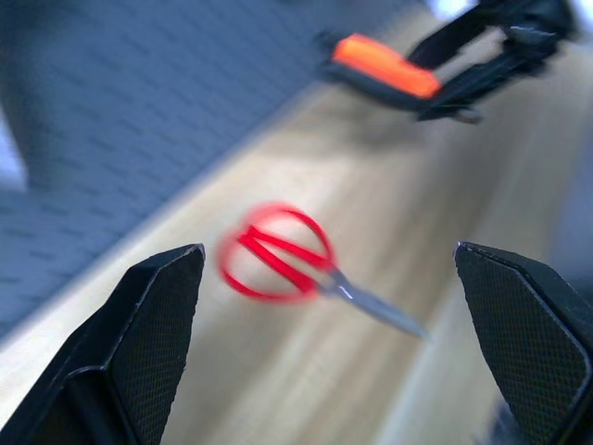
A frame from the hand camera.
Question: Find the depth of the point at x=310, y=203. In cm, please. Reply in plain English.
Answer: Close to 33.3 centimetres.

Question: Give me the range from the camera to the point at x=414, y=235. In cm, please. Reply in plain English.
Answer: It's roughly 30.6 centimetres from the lens.

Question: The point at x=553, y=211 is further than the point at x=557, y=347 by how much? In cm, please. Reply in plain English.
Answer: Close to 25.5 centimetres.

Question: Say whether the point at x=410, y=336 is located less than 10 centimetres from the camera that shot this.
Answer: no

